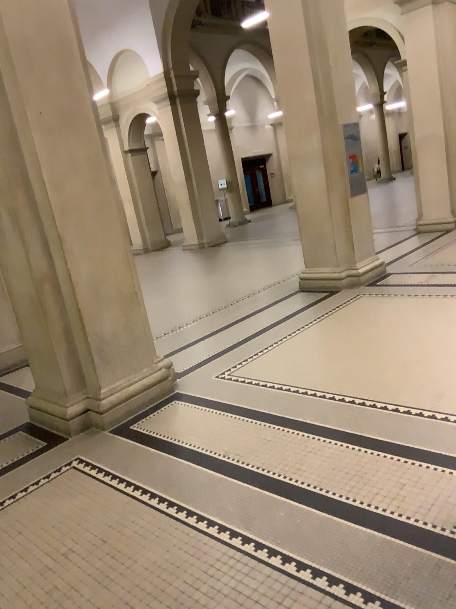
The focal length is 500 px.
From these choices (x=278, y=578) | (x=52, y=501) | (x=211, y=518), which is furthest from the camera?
(x=52, y=501)

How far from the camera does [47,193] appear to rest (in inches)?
143

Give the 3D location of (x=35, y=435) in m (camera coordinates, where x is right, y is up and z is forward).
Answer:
(-1.54, -1.10, 4.04)

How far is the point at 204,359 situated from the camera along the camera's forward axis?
4824 mm

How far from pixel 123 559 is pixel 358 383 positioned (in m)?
2.13

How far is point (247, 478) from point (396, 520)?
872 millimetres

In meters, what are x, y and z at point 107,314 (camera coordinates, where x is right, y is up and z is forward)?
(-0.96, -0.13, 4.01)

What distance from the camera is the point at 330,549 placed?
2.23 meters

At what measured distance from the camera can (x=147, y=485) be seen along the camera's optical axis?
3000mm

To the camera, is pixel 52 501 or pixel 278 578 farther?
pixel 52 501

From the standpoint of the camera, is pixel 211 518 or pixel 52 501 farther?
pixel 52 501

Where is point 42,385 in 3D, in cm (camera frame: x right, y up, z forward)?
(-150, -71, 409)

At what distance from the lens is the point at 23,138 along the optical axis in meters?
3.59

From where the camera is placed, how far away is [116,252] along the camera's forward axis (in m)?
4.11

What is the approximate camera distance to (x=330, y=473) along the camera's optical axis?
2770 millimetres

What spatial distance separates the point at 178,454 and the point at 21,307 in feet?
5.90

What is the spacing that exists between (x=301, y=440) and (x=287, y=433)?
0.47 ft

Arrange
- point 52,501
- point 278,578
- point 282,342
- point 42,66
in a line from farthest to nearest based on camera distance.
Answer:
point 282,342 → point 42,66 → point 52,501 → point 278,578

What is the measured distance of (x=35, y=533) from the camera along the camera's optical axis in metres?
2.75

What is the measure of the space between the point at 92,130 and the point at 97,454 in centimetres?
240

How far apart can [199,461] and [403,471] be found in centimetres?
121

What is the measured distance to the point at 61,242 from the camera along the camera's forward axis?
3.74m

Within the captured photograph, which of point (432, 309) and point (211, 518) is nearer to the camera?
point (211, 518)
